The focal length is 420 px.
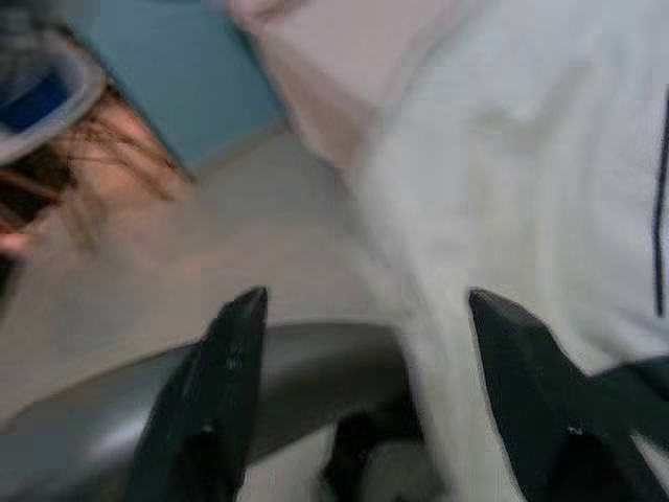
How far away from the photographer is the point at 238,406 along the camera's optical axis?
0.260 ft

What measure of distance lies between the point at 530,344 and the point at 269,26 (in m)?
0.99

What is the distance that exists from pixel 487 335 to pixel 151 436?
7.2 centimetres

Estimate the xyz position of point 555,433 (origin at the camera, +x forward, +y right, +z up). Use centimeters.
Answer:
(6.8, 3.5, -3.0)

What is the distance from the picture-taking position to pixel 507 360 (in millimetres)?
87

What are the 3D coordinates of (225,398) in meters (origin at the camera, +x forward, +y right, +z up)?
(0.072, -0.018, -0.026)

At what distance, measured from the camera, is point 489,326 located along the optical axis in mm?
98

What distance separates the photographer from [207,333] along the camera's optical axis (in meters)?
0.09

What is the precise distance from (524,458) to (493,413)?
15 mm

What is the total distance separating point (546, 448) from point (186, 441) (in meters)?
0.06

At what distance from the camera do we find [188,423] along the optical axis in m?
0.07

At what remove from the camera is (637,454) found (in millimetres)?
63

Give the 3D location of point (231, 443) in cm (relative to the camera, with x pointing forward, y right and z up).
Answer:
(7.5, -1.8, -3.5)

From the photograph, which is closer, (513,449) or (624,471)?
(624,471)

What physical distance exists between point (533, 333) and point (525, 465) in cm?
2.5

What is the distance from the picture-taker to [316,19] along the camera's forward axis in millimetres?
846

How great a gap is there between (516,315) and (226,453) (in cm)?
6.4

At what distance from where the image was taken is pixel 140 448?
2.70 inches

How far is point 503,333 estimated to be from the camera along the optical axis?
9.0 cm
